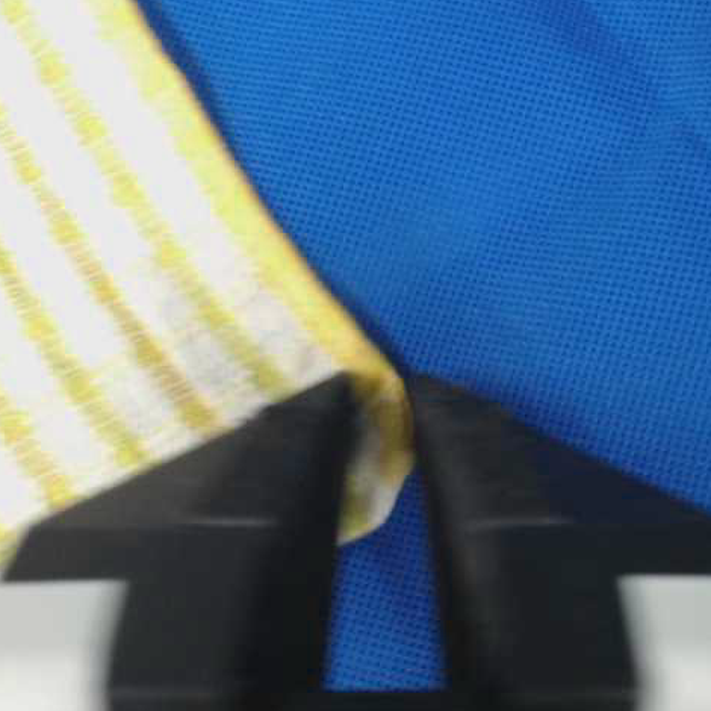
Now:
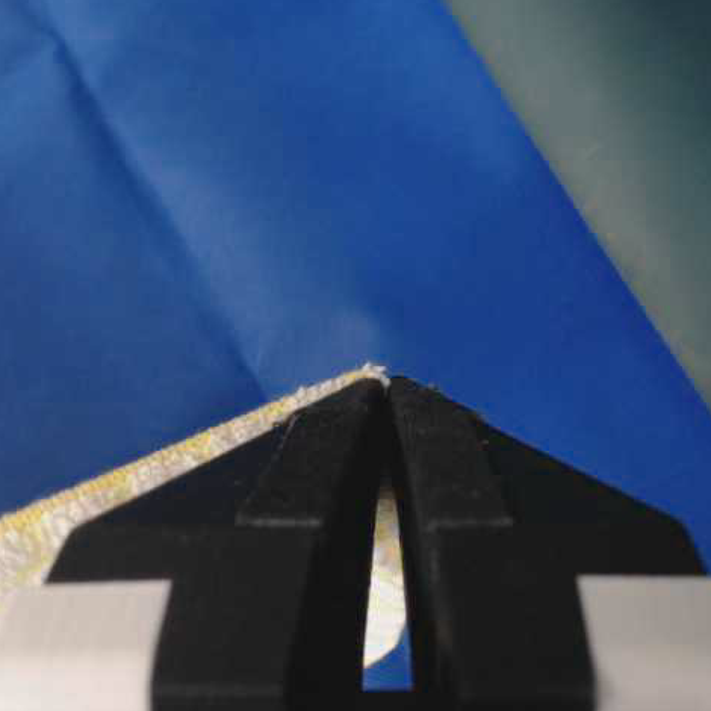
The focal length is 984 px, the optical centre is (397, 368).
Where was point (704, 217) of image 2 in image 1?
out of view
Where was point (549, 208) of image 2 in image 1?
out of view
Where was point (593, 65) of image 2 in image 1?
out of view
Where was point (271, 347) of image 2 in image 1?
out of view
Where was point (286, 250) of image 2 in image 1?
out of view
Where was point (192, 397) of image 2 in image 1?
out of view
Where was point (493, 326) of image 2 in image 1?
out of view
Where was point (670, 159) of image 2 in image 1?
out of view
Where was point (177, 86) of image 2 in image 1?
out of view
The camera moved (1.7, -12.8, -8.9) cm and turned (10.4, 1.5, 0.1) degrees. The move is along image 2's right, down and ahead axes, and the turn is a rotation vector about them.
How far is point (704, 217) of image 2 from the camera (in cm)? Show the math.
Same point in image 1: out of view, so can't triangulate
Estimated depth: about 32.7 cm
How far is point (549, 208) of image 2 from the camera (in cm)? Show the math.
Same point in image 1: out of view, so can't triangulate
Estimated depth: about 34.4 cm
